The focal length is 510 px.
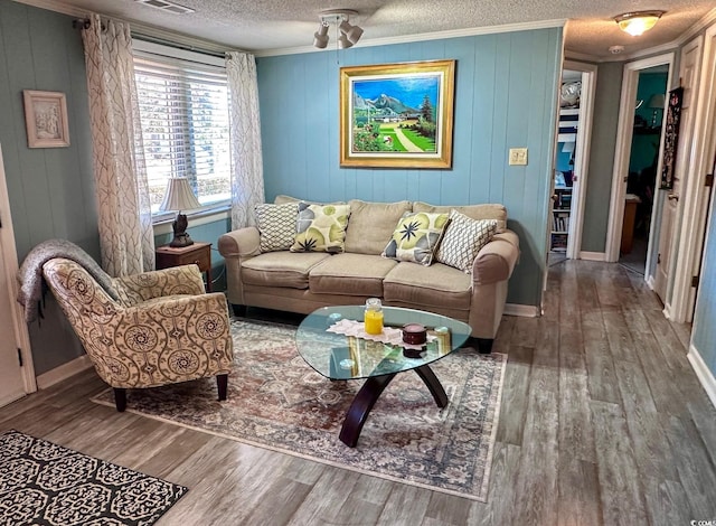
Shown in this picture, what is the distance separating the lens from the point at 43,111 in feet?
9.47

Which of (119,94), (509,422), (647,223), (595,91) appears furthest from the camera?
(647,223)

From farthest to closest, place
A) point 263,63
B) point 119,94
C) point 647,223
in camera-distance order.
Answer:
point 647,223 → point 263,63 → point 119,94

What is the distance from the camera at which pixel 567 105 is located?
621 cm

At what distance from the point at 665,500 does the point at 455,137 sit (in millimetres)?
2911

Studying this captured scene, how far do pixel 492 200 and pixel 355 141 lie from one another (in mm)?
1297

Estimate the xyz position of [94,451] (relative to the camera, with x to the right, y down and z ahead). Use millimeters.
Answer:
(-1218, 871, 2344)

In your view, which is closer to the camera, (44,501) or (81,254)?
(44,501)

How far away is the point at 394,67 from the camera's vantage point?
13.6 feet

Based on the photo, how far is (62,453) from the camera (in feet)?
7.62

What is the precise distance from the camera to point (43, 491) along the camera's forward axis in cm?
208

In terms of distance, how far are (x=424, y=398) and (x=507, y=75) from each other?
2.54 meters

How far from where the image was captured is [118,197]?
324 cm

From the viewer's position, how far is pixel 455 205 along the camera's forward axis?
4219mm

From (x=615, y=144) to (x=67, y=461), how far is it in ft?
19.1

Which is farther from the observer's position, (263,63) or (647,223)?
(647,223)

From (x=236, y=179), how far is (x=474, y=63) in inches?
87.3

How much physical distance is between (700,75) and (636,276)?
221 centimetres

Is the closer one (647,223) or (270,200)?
(270,200)

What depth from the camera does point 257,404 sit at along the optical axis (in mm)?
2746

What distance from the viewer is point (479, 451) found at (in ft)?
7.63

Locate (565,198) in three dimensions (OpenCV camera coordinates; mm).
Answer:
(2598, -805, 6348)

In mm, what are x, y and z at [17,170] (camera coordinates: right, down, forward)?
(-1861, -504, 2770)
